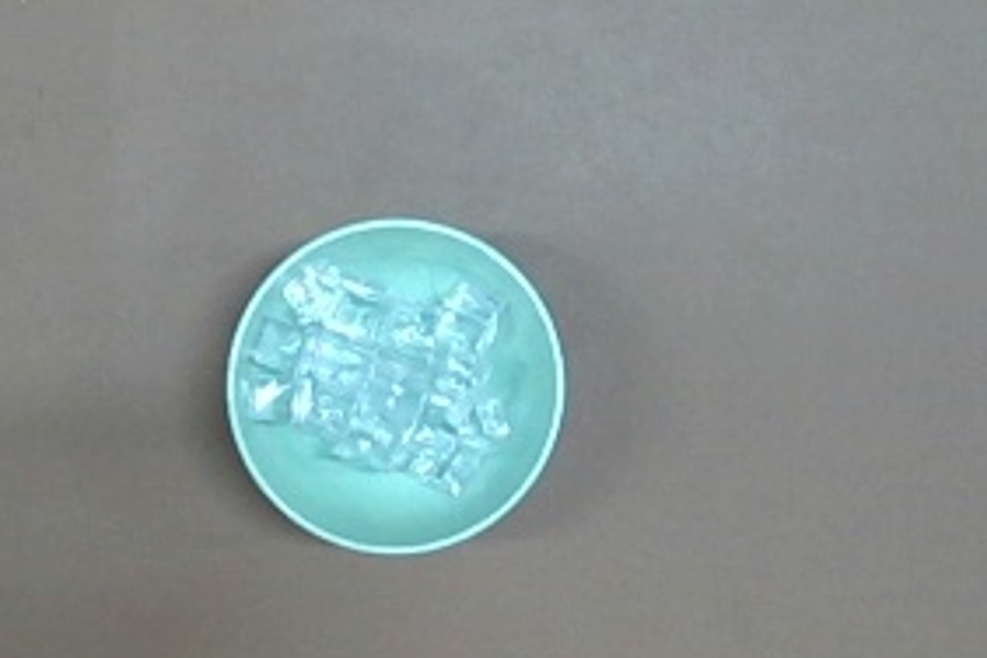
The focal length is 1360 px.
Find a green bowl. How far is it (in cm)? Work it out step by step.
Location: (369, 512)
Endpoints: (397, 222), (397, 551)
Size in the image = 551 - 222 = 329 px
Actual size: about 13.6 cm
Distance from the camera = focal length * actual size / size in the image = 1360 * 13.6 / 329 = 56.2 cm
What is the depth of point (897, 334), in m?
0.595
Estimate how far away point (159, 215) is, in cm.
58.2
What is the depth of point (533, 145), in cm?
58.0
